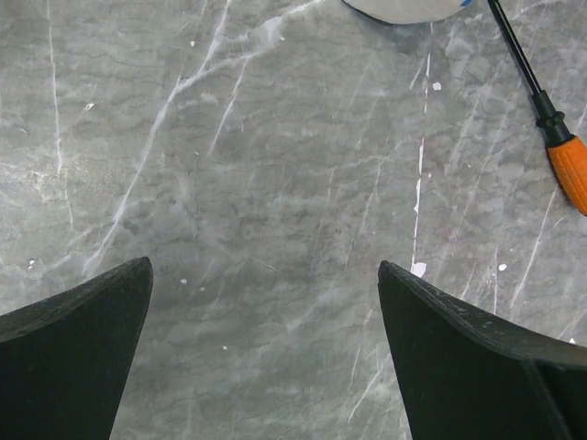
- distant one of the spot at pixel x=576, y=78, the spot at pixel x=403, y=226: The spot at pixel x=576, y=78
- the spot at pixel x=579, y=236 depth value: 0.336 m
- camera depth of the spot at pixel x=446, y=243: 0.279 m
